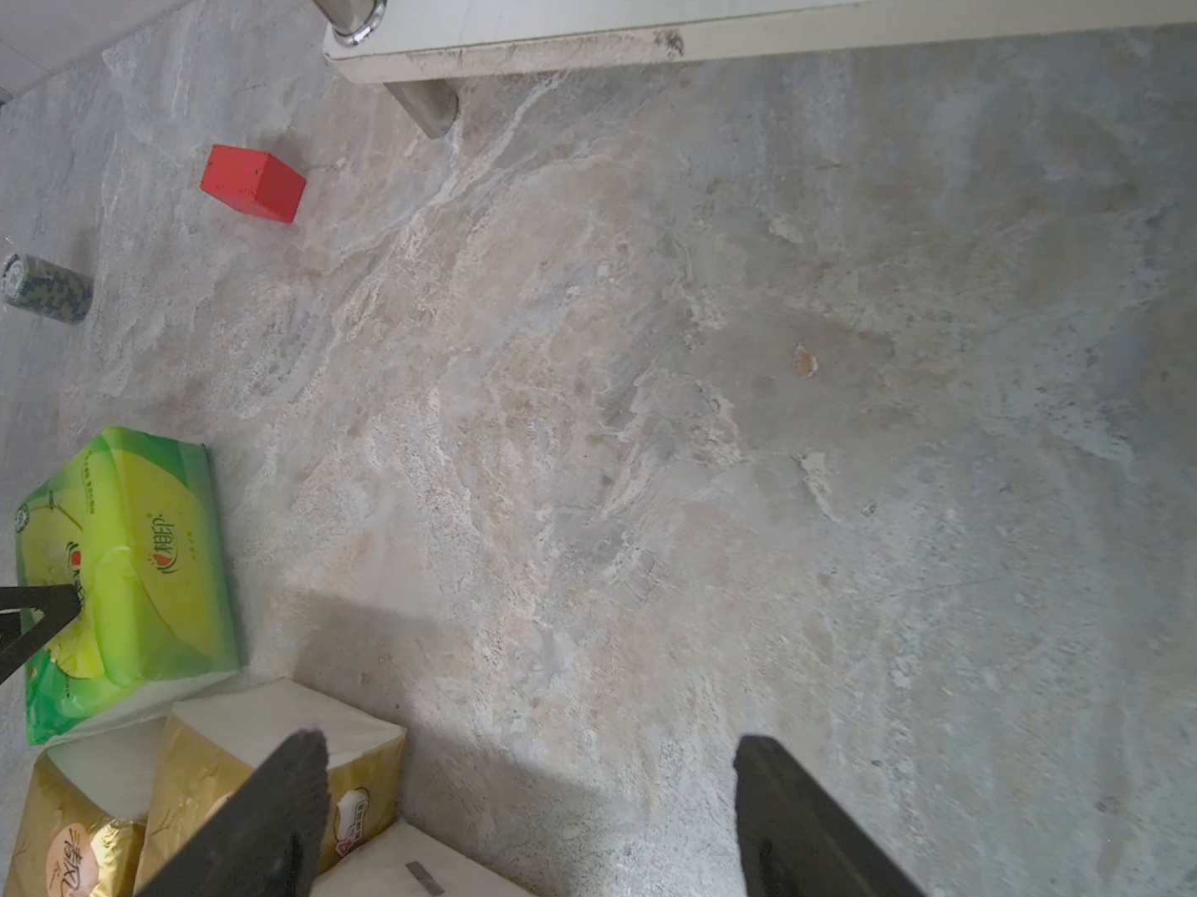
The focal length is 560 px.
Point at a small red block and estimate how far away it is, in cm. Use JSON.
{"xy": [247, 180], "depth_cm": 34.5}
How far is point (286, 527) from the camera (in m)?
0.327
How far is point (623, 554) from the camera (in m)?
0.233
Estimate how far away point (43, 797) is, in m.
0.272
